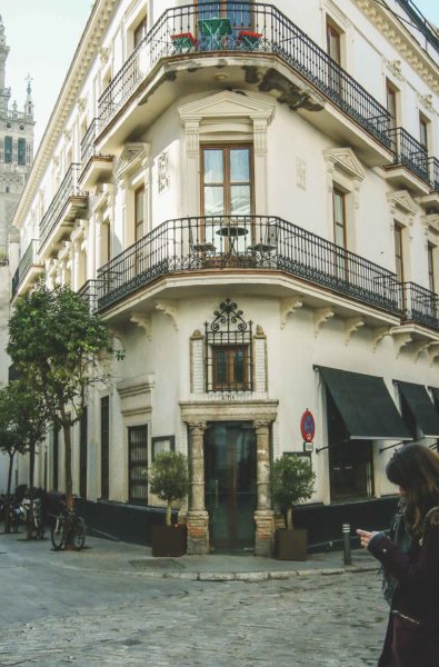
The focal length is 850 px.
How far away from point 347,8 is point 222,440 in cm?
1191

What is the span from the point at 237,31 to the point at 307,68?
1.93 meters

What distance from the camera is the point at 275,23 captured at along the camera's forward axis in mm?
17958

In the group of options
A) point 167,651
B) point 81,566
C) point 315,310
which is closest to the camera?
point 167,651

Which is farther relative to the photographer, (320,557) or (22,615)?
(320,557)

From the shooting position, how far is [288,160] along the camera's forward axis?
18.3 m

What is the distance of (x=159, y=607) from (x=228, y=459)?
637 cm

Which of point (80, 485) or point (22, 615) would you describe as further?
point (80, 485)

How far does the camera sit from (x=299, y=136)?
61.8ft

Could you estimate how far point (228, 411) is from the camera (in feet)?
55.8

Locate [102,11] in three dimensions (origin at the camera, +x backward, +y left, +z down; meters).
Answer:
(-23.04, 3.14, -8.69)

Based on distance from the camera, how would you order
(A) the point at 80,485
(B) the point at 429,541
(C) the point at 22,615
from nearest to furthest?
(B) the point at 429,541
(C) the point at 22,615
(A) the point at 80,485

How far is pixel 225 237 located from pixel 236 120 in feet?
8.74

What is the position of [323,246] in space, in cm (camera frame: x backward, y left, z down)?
(-1889, -234, -195)

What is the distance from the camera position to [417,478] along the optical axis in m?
3.54

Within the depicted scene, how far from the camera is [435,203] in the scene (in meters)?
25.5

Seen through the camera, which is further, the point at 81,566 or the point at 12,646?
the point at 81,566

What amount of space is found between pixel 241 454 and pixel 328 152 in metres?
7.55

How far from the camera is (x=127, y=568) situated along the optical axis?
592 inches

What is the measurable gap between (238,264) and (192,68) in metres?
4.03

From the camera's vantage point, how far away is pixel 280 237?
1729 cm

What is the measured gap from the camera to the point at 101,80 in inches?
973

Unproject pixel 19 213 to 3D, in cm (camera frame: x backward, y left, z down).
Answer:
(-4452, 1034, -620)
